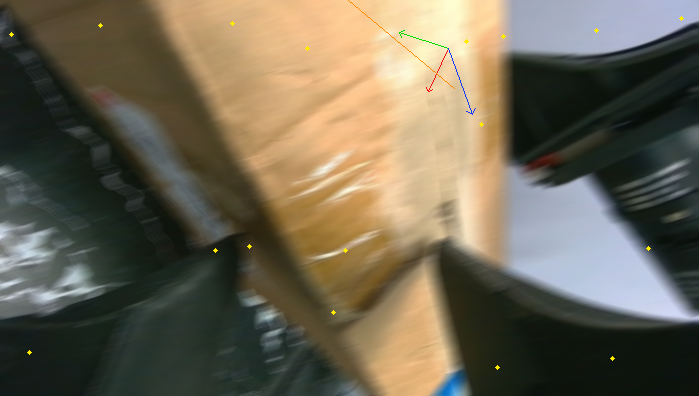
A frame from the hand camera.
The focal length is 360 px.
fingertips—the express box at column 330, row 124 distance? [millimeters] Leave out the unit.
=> 62
